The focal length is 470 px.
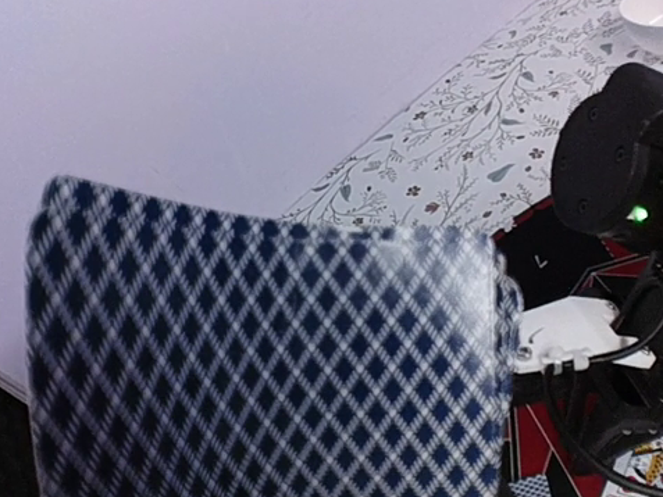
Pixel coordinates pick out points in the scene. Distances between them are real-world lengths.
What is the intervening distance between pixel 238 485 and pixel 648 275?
0.22 m

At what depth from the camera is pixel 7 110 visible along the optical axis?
401mm

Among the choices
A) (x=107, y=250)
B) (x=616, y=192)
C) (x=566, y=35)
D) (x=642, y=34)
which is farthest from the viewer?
(x=566, y=35)

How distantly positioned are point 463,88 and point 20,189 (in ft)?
1.86

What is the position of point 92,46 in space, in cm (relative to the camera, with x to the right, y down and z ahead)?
(-25.1, -20.6, 42.0)

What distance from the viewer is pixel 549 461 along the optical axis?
0.27 m

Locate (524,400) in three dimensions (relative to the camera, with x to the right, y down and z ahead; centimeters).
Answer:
(8.9, 7.2, 20.1)

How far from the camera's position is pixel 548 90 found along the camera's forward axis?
0.51 metres

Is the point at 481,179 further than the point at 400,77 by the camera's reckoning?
No

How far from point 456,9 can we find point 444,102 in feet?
0.51

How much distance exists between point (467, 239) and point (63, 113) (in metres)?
0.50

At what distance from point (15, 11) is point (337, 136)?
419 mm

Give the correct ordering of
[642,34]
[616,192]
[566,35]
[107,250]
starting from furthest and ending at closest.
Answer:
1. [566,35]
2. [642,34]
3. [616,192]
4. [107,250]

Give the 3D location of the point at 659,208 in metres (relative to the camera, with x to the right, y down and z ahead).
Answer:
(0.120, -0.013, 0.145)

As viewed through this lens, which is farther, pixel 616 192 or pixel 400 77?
pixel 400 77

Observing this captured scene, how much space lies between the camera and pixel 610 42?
51.0 cm

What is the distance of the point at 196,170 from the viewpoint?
0.54 metres

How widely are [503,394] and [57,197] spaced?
6.4 centimetres

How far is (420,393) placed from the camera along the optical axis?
58 mm

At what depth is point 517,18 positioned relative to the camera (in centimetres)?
65.4

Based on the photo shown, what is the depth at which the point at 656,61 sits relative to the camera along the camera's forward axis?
0.45 meters

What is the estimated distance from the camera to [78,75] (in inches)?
16.76

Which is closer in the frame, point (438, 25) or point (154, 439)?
point (154, 439)
